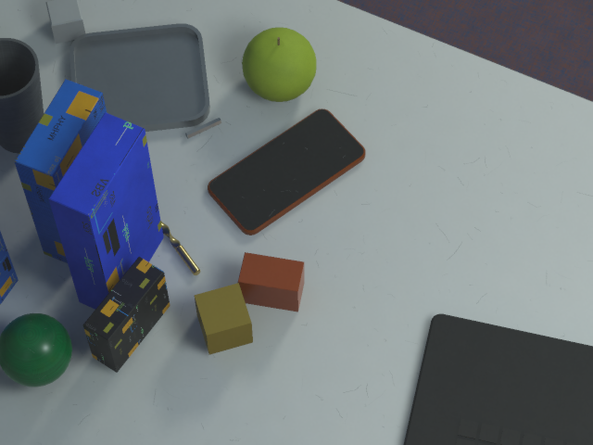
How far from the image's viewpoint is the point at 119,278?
1.39 m

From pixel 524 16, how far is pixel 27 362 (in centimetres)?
149.4

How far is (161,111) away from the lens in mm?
1529

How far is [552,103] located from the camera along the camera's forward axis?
1.53 metres

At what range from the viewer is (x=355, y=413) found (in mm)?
1371

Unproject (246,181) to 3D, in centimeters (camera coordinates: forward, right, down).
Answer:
(148.2, -4.9, -4.0)

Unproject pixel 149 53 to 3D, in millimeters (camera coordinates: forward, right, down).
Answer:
(1565, -152, -175)

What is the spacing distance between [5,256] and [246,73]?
304 mm

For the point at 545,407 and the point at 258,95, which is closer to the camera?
the point at 545,407

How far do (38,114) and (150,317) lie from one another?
0.778ft

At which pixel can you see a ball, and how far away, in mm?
(34, 349), 1335 mm

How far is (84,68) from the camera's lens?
1556 mm

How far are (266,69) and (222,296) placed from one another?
0.798 feet

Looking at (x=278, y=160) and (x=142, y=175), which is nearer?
(x=142, y=175)

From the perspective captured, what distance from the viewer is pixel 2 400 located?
1380 millimetres

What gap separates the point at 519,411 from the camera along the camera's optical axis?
135.8cm

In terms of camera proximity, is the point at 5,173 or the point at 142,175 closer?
the point at 142,175

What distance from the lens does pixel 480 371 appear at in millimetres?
1377

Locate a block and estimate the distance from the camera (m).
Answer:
(65, 19), 1.550 m
